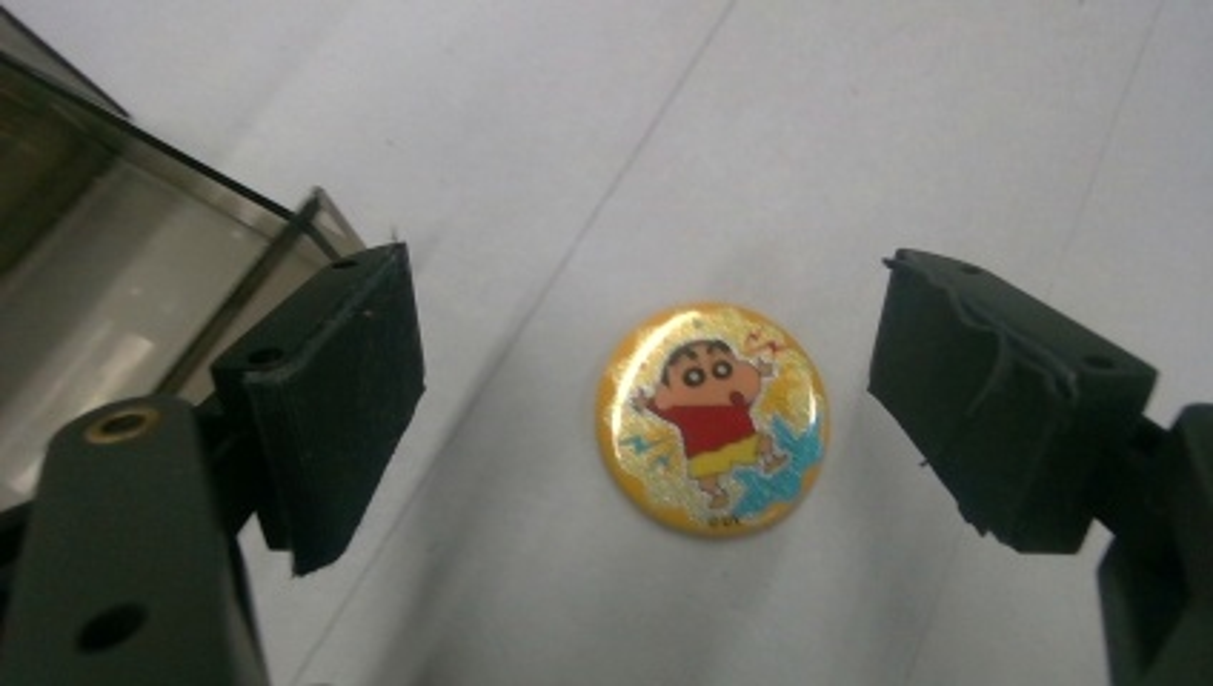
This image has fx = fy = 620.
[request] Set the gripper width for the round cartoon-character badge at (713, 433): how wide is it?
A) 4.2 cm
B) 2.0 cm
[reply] A
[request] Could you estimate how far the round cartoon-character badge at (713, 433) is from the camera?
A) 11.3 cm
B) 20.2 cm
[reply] A
